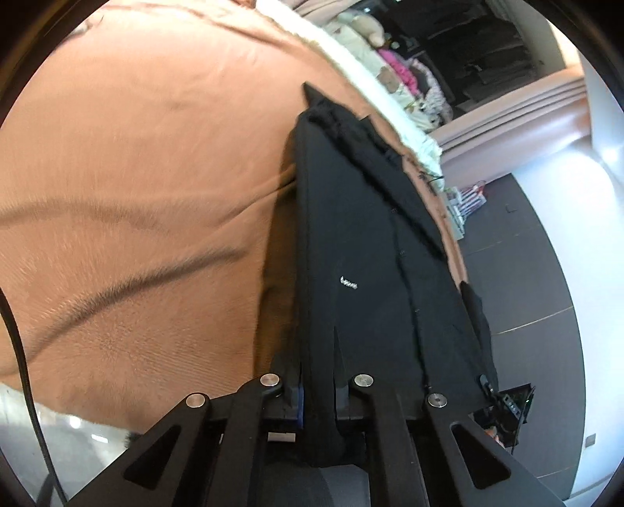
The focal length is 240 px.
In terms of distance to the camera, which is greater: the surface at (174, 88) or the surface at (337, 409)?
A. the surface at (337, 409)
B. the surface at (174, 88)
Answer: B
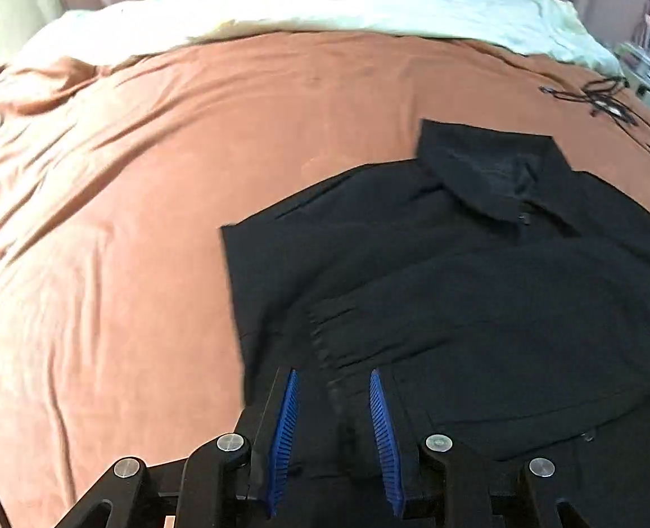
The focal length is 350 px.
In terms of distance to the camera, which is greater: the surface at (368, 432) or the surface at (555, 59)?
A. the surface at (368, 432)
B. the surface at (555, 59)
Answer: B
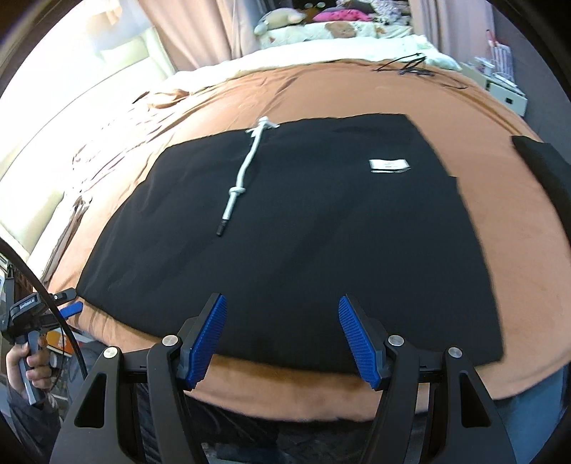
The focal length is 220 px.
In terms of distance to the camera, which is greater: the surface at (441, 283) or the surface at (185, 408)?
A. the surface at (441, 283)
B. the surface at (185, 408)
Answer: A
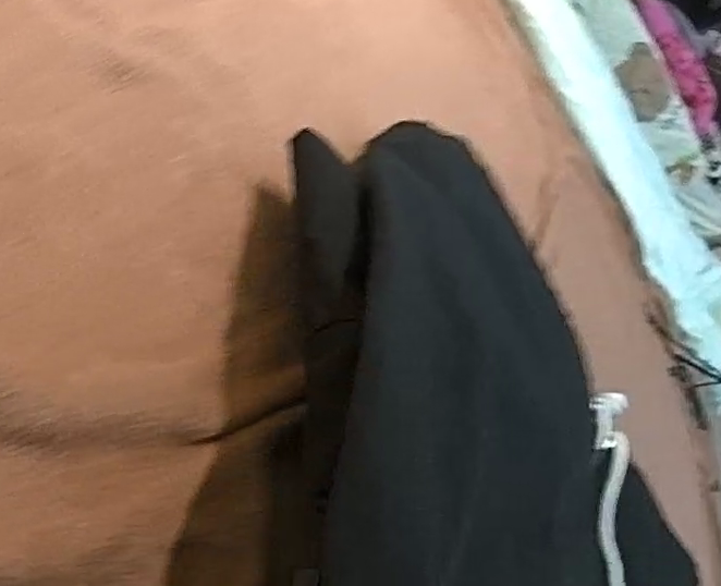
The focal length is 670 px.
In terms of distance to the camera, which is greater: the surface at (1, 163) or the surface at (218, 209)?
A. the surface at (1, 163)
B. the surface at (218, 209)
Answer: B
